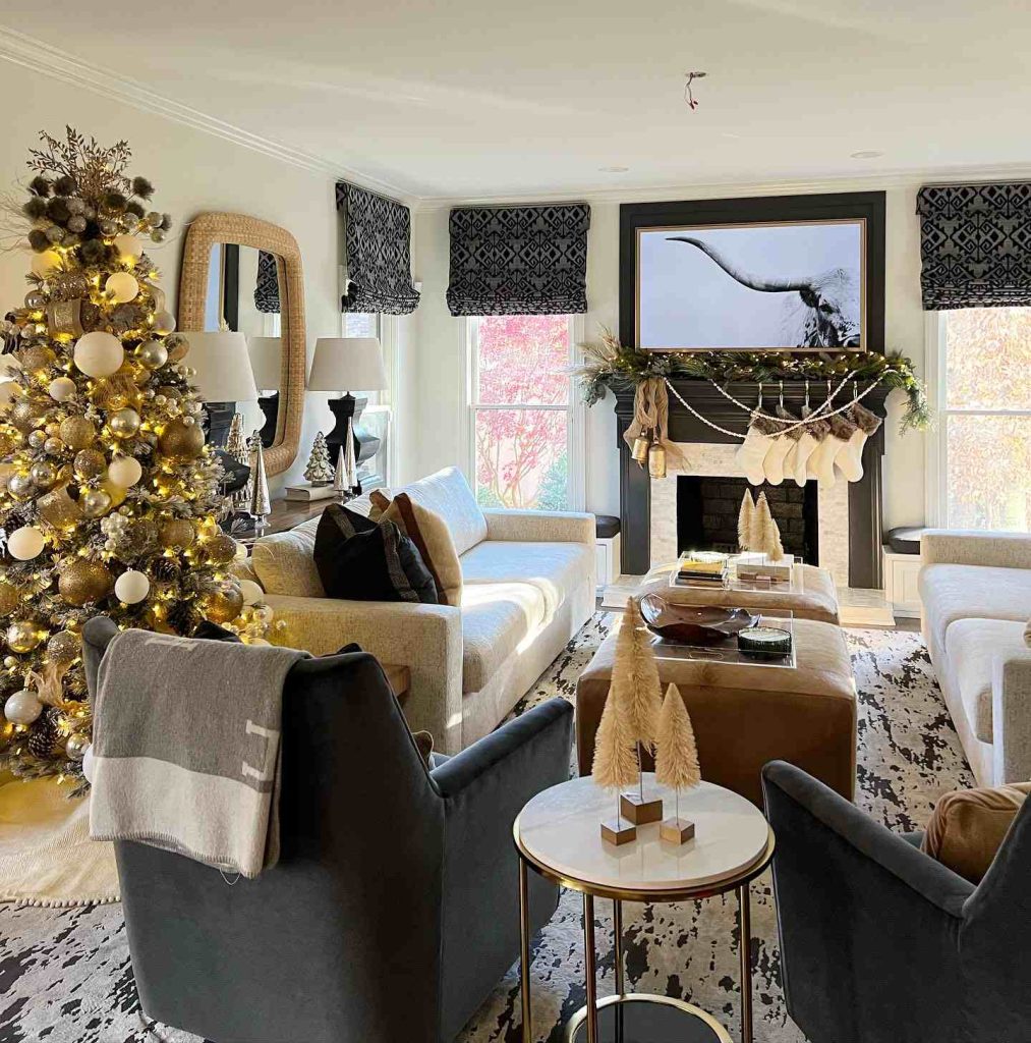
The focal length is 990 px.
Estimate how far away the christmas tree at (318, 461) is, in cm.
509.4
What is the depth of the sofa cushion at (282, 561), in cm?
362.5
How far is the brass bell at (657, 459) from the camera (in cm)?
618.0
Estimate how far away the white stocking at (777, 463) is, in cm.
599.6
